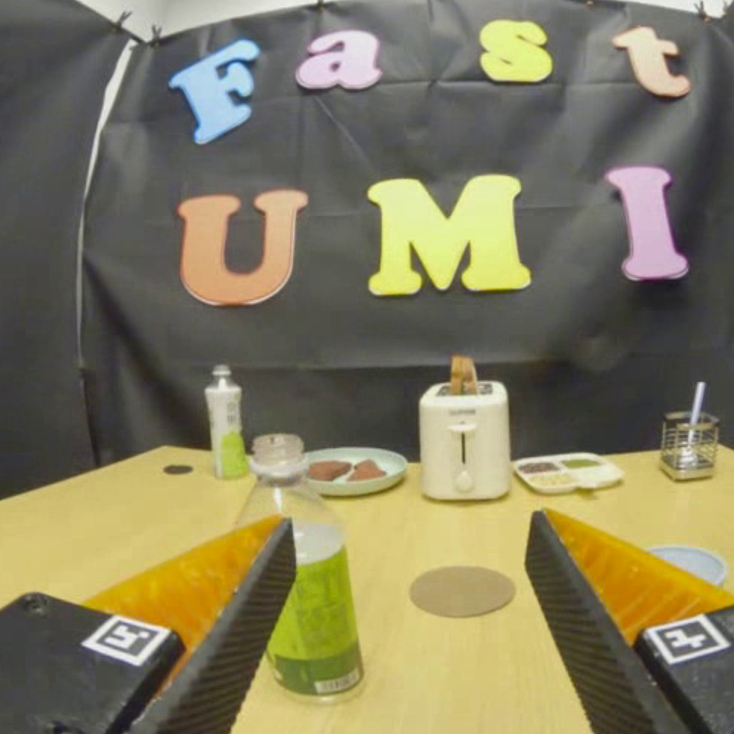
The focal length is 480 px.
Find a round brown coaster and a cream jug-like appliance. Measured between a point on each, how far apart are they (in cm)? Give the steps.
Round brown coaster: at (453, 591), depth: about 36.8 cm
Cream jug-like appliance: at (459, 416), depth: about 63.1 cm
Difference across the image: about 13.9 cm
Depth difference = 63.1 - 36.8 = 26.3 cm
Total distance = sqrt(difference across the image^2 + depth difference^2) = sqrt(13.9^2 + 26.3^2) = 29.7 cm
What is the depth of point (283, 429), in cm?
97.0
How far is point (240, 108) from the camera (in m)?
1.015
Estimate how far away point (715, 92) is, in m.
0.901
